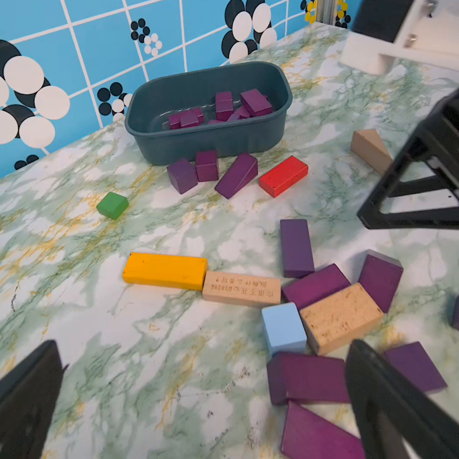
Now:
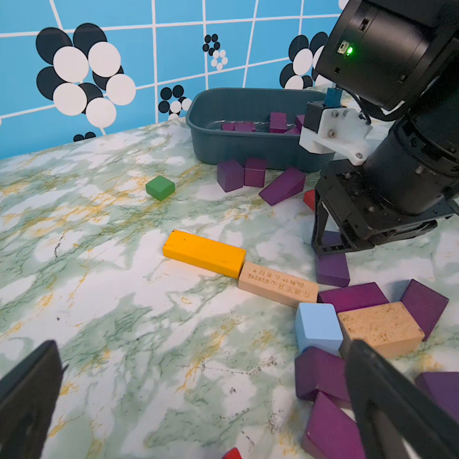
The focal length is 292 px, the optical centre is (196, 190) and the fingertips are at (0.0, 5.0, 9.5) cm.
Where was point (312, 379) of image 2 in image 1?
[283, 387]
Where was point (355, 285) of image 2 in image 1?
[317, 270]
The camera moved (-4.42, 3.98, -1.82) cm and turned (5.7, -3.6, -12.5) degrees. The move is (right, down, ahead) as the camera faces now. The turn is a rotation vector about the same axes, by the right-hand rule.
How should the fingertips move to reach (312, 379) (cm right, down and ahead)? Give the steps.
Same point in image 1: (283, 387)
Lens distortion: small
Corrected for the turn = (283, 387) rotated by (-5.7, 3.6, 12.5) degrees = (258, 455)
Shift in y = 455 - 379 = 76 px
Pixels from centre = 455 - 190 = 265 px
Depth = (focal length * move down - pixels from centre * move ahead) / shift = (292 * 3.98 - 265 * (-1.82)) / 76 = (1162.16 - (-482.3)) / 76 = 1644.46 / 76 = 21.6 cm
Right of the camera: about 8.5 cm
Down from the camera: about 13.2 cm
Offset = (right, down, depth) - fingertips = (8.5, 13.2, 21.6) - (0.0, 5.0, 9.5) = (8.5, 8.2, 12.1) cm
Would the fingertips close on that exact spot? no
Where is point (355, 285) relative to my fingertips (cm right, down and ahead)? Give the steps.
Same point in image 1: (317, 270)
Lens distortion: small
Corrected for the turn = (317, 270) rotated by (-5.7, 3.6, 12.5) degrees = (319, 333)
Shift in y = 333 - 285 = 48 px
Pixels from centre = 333 - 190 = 143 px
Depth = (focal length * move down - pixels from centre * move ahead) / shift = (292 * 3.98 - 143 * (-1.82)) / 48 = (1162.16 - (-260.26)) / 48 = 1422.42 / 48 = 29.6 cm
Right of the camera: about 16.1 cm
Down from the camera: about 9.1 cm
Offset = (right, down, depth) - fingertips = (16.1, 9.1, 29.6) - (0.0, 5.0, 9.5) = (16.1, 4.1, 20.1) cm
Would the fingertips close on that exact spot? no
